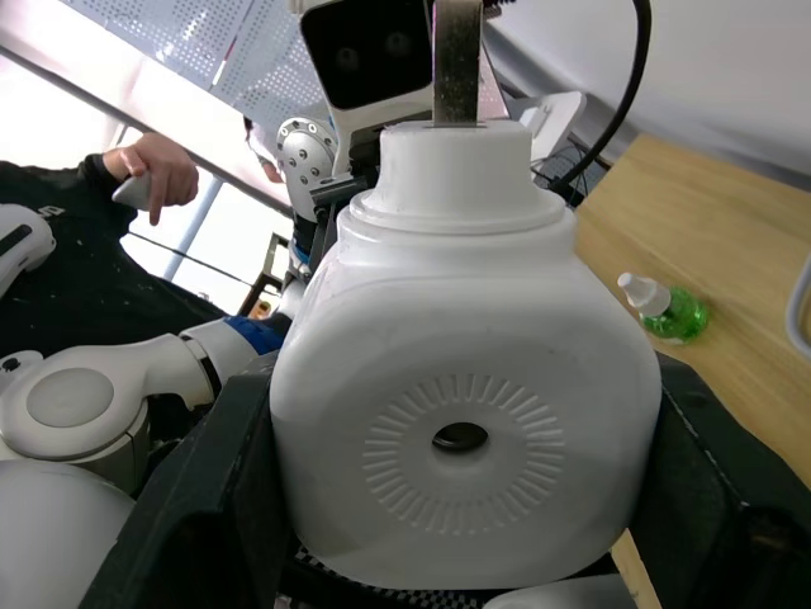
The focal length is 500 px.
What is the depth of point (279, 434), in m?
0.07
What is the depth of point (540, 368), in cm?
6.6
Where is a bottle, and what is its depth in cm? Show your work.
Position in the image: (674, 316)
Edge pixels: (623, 288), (703, 329)
Size in the image = √((703 − 623)² + (329 − 288)²) = 90 px
Physical size ≈ 7.1 cm
Depth = focal length × physical size / size in the image = 500 × 7.1 / 90 = 39.4 cm
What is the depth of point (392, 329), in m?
0.06
